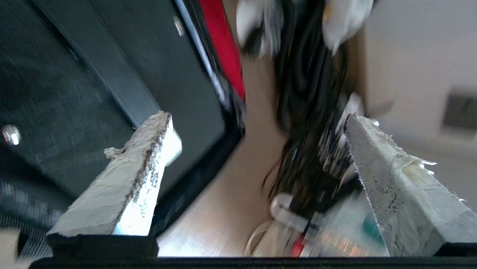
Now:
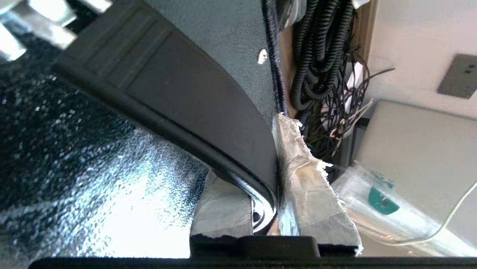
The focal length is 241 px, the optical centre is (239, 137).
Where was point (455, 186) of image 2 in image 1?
out of view
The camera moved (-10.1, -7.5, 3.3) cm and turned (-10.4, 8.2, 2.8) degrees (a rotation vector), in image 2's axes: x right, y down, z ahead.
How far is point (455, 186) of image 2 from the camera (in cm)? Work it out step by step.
In image 1: out of view, so can't triangulate
Depth ≈ 77.9 cm
